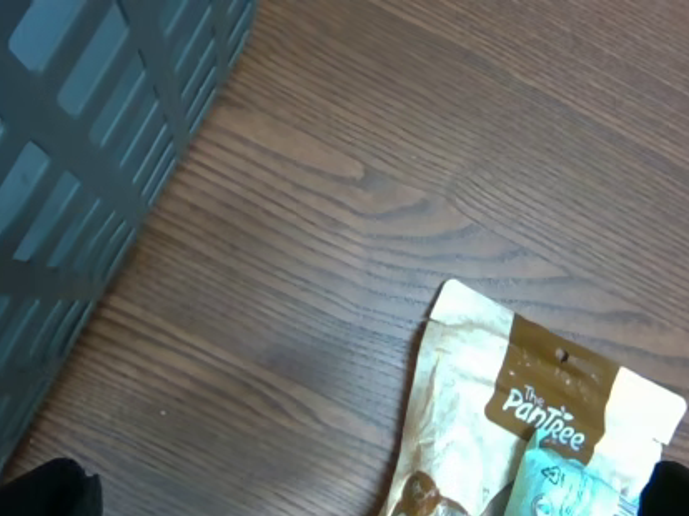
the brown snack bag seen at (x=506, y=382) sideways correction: 8.0 centimeters right.
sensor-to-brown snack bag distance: 28.1 centimeters.
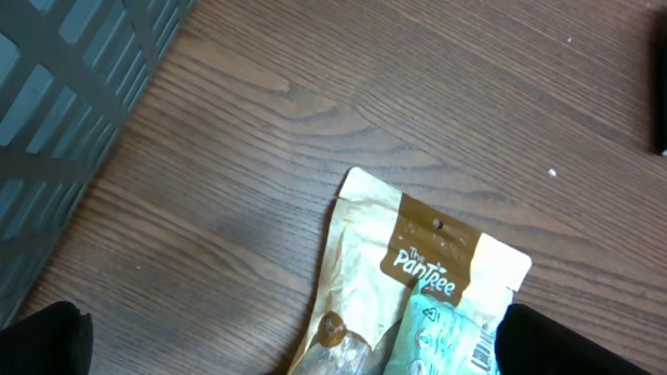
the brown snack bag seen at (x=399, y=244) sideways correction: 8.2 centimeters right.
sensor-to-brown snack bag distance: 28.1 centimeters.
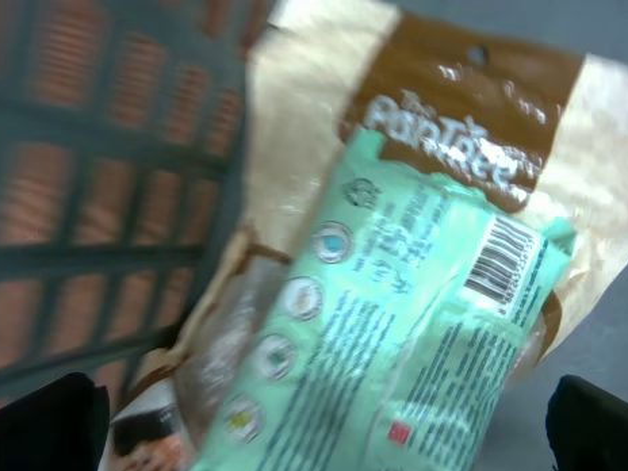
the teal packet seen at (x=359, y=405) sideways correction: 1.5 centimeters right.
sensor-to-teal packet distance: 12.8 centimeters.
